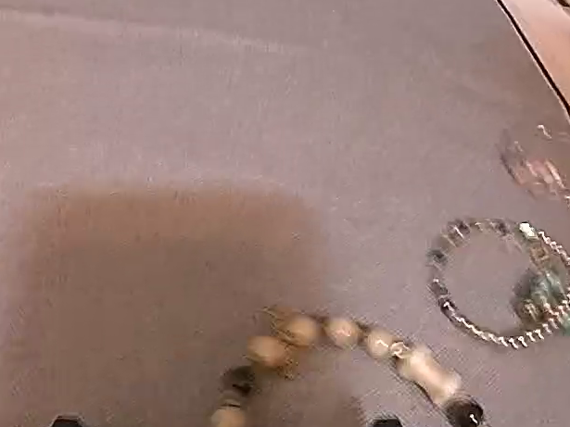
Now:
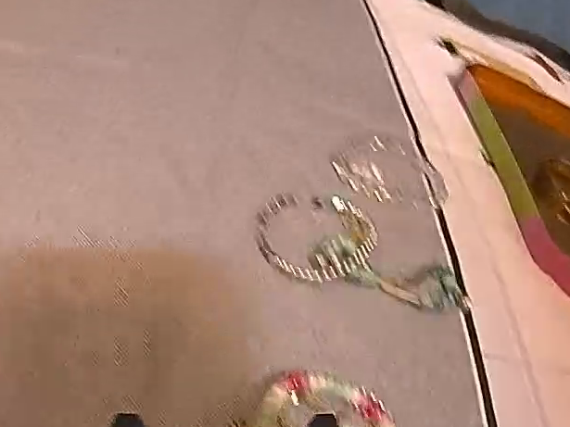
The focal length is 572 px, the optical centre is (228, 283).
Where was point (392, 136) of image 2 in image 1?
[552, 120]
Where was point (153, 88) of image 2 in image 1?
[270, 72]
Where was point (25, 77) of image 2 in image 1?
[101, 68]
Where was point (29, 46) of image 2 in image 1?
[98, 26]
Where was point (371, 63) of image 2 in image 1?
[497, 27]
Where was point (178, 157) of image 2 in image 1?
[328, 171]
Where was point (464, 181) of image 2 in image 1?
out of view
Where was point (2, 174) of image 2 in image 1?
[95, 217]
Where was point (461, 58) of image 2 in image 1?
out of view
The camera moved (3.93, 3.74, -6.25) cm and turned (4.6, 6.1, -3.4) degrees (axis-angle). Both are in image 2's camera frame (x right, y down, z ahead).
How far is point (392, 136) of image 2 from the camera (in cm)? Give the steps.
Same point in image 1: (552, 120)
Lens distortion: too large to triangulate
Depth by eye ≈ 33.4 cm
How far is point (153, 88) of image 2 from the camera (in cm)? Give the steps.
Same point in image 1: (270, 72)
Lens distortion: too large to triangulate
Depth by eye ≈ 30.3 cm
